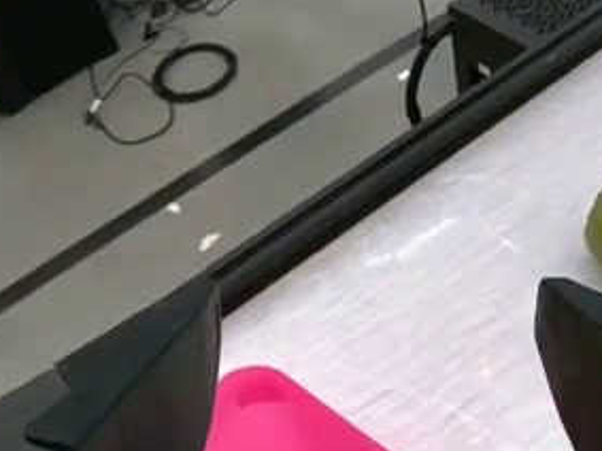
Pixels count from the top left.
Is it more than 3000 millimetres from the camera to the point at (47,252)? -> nope
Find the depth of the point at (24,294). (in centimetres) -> 162.7 centimetres
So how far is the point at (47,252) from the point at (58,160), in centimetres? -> 36.1 centimetres
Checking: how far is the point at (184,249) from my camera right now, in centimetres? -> 160.4 centimetres
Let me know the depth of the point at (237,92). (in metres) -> 1.980 metres
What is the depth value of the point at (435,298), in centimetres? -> 34.1 centimetres
